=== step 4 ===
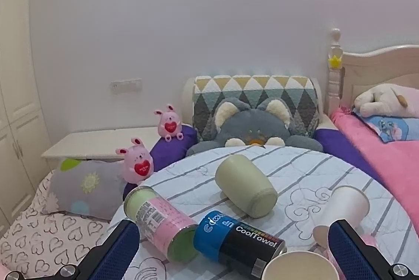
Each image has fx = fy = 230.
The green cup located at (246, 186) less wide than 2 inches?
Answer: No
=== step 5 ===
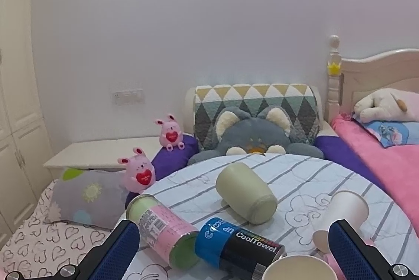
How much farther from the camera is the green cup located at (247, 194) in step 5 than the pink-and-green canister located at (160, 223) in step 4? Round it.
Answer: 3 inches
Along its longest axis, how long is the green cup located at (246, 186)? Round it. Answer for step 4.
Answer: 5 inches
